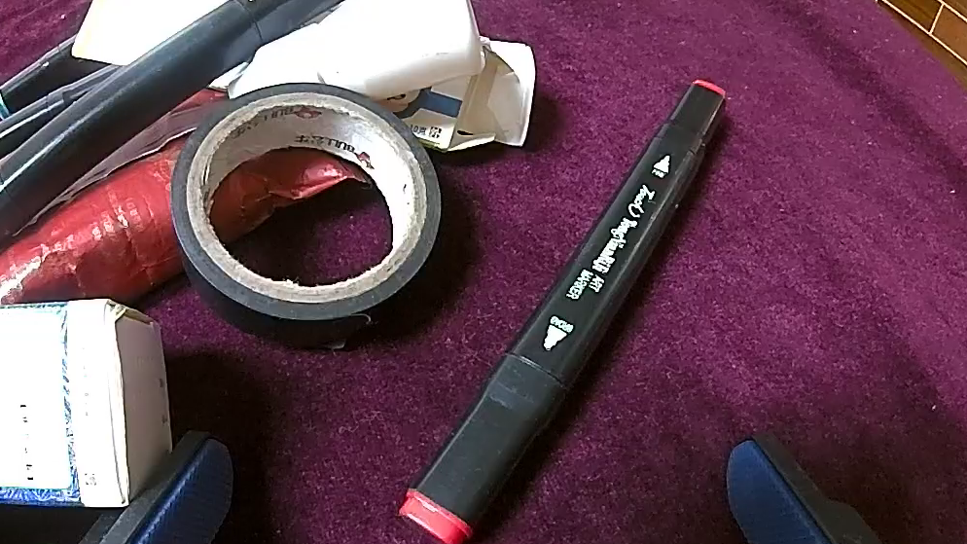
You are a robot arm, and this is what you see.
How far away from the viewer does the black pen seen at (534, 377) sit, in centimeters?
11.1 centimeters from the camera.
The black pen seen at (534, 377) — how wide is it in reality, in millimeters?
14 millimeters wide.
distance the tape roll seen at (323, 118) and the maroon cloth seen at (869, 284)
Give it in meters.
Somewhere around 0.146 meters.
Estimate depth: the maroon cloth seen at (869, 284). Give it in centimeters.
Somewhere near 13.6 centimeters.
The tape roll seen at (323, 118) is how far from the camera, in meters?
Maybe 0.133 meters.
